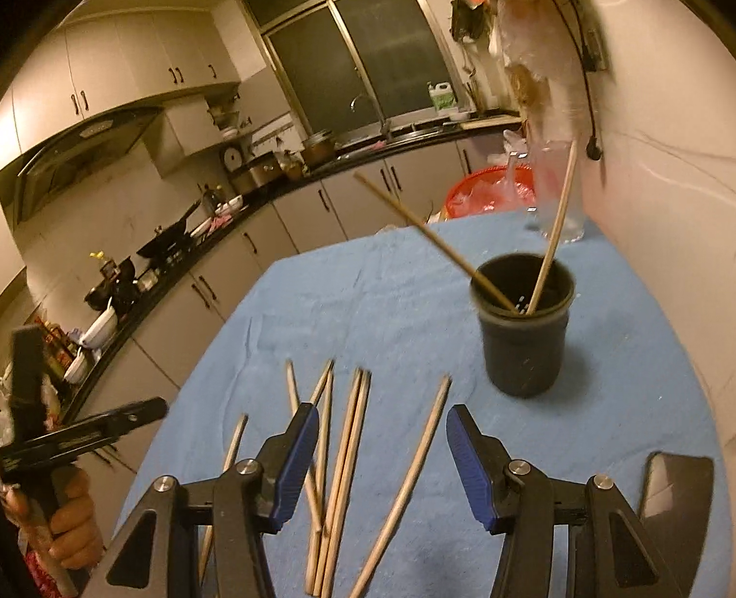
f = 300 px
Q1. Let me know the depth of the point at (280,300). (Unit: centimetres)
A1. around 53.7 cm

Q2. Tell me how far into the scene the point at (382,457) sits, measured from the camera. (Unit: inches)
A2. around 9.0 in

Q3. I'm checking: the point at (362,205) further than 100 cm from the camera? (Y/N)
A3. Y

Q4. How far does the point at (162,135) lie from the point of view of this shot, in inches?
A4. around 49.6 in

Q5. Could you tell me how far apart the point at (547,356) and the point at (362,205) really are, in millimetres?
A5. around 1497 mm

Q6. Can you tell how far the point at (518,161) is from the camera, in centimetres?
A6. around 38.1 cm

